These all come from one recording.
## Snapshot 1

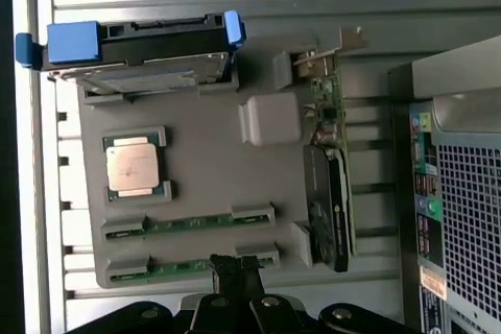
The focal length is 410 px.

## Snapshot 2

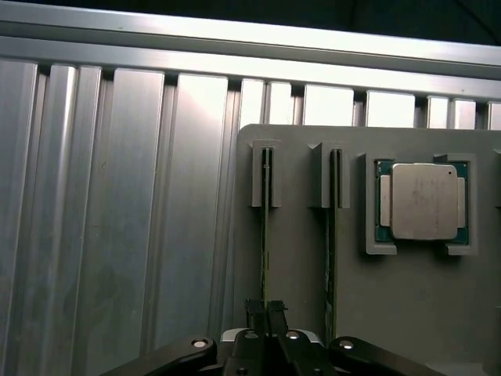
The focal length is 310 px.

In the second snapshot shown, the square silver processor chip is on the right.
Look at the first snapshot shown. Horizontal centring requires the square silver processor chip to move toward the right.
